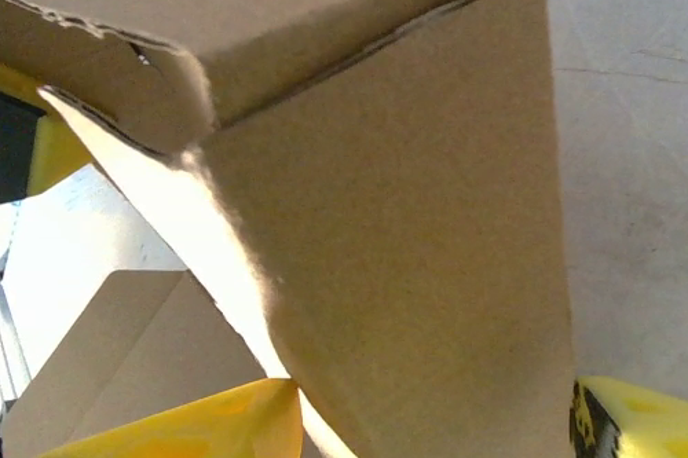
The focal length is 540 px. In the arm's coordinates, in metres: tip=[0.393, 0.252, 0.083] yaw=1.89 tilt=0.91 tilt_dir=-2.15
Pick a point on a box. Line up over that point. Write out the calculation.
Box: at (324, 113)
Where the gripper would land: (434, 405)
Offset right in the image ≈ 0.021 m, after correcting for the viewing angle (in raw pixels, the point is left of the landing spot)
Offset up in the image ≈ 0.035 m
Image right, in the arm's axes = (cos(yaw), sin(yaw)) = (cos(1.89), sin(1.89)) = (-0.314, 0.949)
Image up, in the arm's axes = (-sin(yaw), cos(yaw)) = (-0.949, -0.314)
Move = offset right × image right + offset up × image up = 0.021 × (-0.314, 0.949) + 0.035 × (-0.949, -0.314) = (-0.040, 0.009) m
Goal = tip + move = (0.393, 0.252) + (-0.040, 0.009) = (0.353, 0.261) m
Length of the move = √((-0.040)² + 0.009²) = 0.041 m
Lined up to begin with (within 0.02 m)? 0.041 ≥ 0.02, so no
